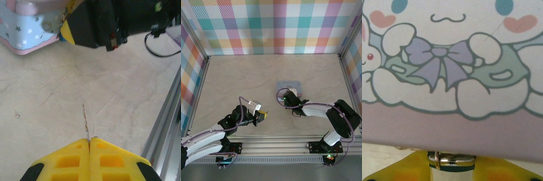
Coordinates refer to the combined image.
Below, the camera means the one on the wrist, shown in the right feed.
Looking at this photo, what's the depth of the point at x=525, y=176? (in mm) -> 64 mm or so.
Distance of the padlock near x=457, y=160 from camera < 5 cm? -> No.
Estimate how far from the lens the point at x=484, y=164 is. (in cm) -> Maybe 7.3 cm.
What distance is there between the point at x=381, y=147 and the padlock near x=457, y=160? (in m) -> Estimated: 0.079 m.
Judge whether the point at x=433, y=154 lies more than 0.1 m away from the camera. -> No.
